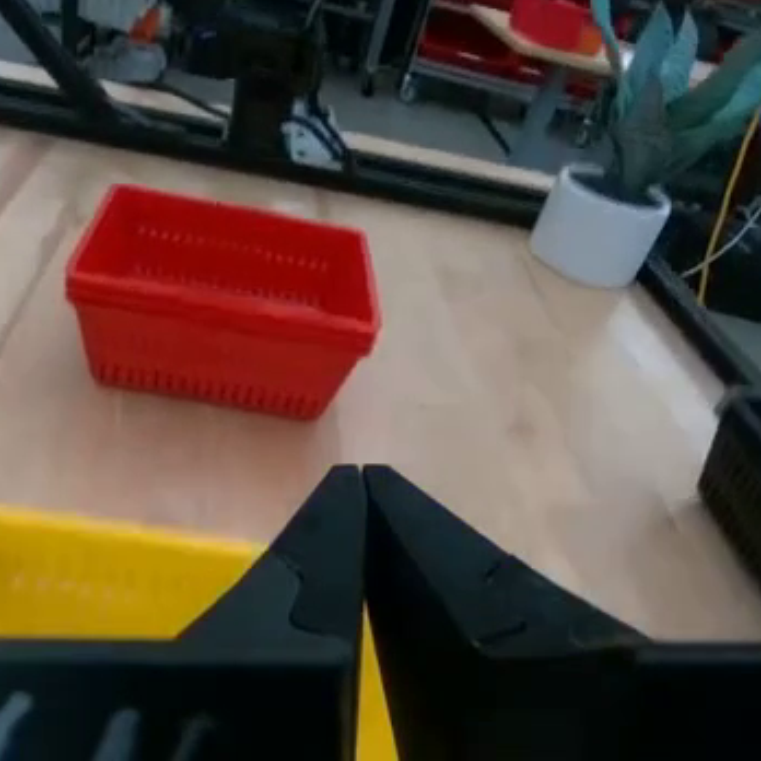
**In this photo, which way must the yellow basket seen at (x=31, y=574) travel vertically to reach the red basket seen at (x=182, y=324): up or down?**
up

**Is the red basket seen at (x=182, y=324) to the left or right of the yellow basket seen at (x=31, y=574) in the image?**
right

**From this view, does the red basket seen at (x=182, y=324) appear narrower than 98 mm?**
no

